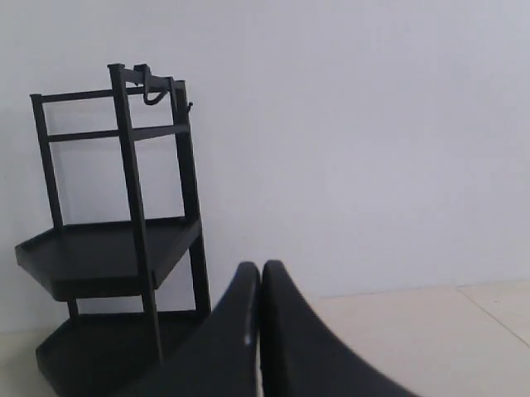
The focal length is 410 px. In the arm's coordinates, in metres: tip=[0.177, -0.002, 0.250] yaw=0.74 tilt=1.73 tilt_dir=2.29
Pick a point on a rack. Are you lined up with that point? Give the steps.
Rack: pixel (105, 260)
Spot straight below the gripper: below the picture
Gap right in the picture ≈ -0.190 m
Gap up in the picture ≈ 0.341 m
Picture right, in the arm's axes = (cos(yaw), sin(yaw)) = (cos(0.74), sin(0.74)) = (0.738, 0.674)
Picture up, in the arm's axes = (-sin(yaw), cos(yaw)) = (-0.674, 0.738)
Move = gap right · picture right + gap up · picture up = -0.190 · (0.738, 0.674) + 0.341 · (-0.674, 0.738) = (-0.370, 0.124) m
Target = tip + move = (0.177, -0.002) + (-0.370, 0.124) = (-0.193, 0.122) m
Distance to move = √((-0.370)² + 0.124²) = 0.390 m
Lined up (within 0.02 m)? 0.390 ≥ 0.02, so no
